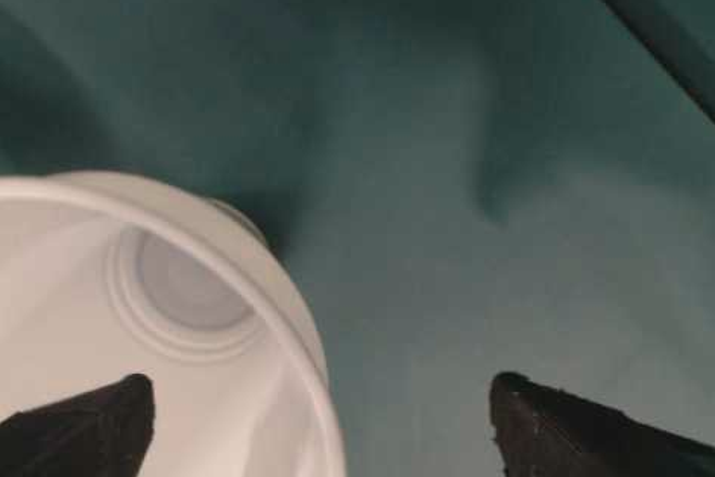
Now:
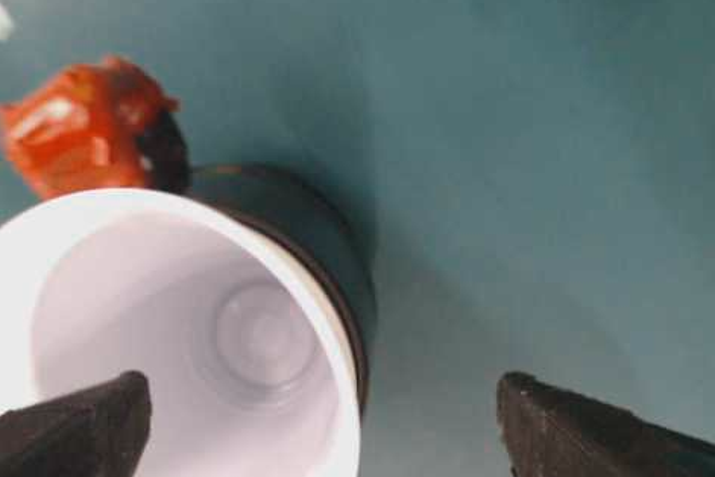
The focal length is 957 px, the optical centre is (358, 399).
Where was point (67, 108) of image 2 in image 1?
out of view
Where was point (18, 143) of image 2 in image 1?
out of view
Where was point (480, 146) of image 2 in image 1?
out of view
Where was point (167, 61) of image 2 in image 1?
out of view
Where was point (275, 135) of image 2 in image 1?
out of view
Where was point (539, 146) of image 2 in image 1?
out of view
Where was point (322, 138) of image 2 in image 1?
out of view
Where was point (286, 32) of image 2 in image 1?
out of view
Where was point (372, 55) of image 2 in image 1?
out of view
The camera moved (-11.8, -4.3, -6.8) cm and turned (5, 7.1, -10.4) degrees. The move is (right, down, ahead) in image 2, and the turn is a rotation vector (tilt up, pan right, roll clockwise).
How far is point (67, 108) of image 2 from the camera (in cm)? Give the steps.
Same point in image 1: out of view, so can't triangulate
Depth ≈ 16.7 cm
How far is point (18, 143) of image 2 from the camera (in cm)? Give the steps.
Same point in image 1: out of view, so can't triangulate
Depth ≈ 16.9 cm
